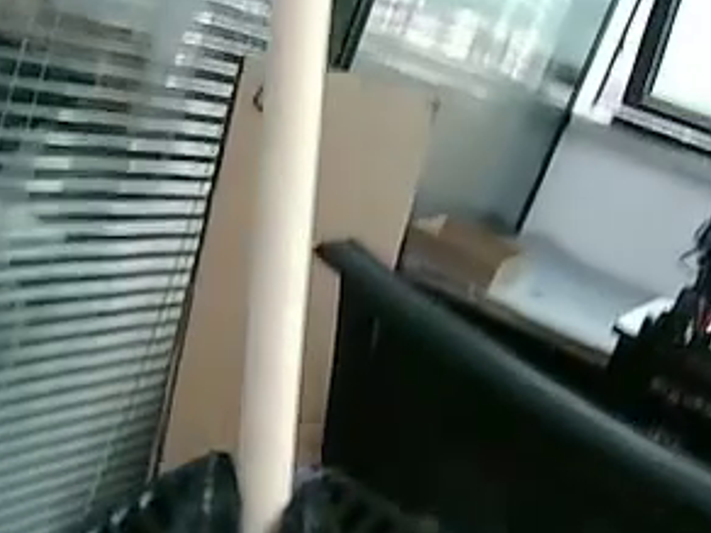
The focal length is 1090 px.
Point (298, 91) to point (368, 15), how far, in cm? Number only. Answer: 126.9
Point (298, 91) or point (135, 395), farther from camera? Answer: point (135, 395)
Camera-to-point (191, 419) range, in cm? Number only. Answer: 108.9
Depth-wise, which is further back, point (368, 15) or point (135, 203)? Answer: point (368, 15)
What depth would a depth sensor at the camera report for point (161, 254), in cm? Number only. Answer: 115.9
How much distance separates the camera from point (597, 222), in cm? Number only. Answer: 206.8
